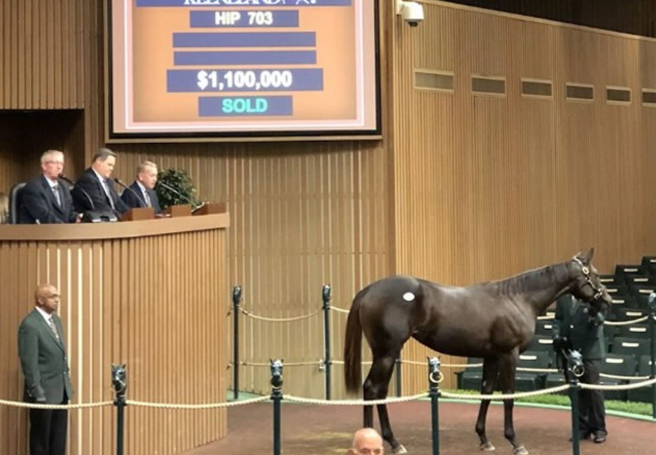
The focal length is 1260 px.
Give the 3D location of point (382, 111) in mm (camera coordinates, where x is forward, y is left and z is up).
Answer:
(13323, -577, 1224)

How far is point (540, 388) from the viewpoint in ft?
42.5

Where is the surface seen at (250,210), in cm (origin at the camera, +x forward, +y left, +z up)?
(1364, 84, 19)

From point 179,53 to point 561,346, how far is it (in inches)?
198

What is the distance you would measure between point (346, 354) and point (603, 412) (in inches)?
87.2

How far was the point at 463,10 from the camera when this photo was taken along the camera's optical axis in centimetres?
1540

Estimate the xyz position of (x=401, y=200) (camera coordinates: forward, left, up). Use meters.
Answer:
(13.76, -0.80, 0.29)

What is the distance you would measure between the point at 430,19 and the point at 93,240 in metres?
6.54

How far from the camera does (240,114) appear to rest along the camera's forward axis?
13.0 m

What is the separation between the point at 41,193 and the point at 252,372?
4860 millimetres

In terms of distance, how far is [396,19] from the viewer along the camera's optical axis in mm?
13657

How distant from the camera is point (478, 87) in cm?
1578

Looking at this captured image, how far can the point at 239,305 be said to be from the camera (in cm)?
1357

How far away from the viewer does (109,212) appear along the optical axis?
9.76 metres

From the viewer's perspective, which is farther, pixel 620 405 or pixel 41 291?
pixel 620 405

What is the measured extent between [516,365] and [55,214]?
12.6ft

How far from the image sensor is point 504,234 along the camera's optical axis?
53.6ft

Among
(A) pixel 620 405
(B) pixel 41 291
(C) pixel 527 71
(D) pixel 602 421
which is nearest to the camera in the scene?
(B) pixel 41 291

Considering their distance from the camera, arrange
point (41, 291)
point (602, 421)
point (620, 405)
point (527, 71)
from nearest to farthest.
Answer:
1. point (41, 291)
2. point (602, 421)
3. point (620, 405)
4. point (527, 71)

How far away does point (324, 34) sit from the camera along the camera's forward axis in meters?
13.0

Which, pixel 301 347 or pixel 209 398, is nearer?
pixel 209 398

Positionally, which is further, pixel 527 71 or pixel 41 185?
pixel 527 71

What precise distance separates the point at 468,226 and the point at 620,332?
7.24ft
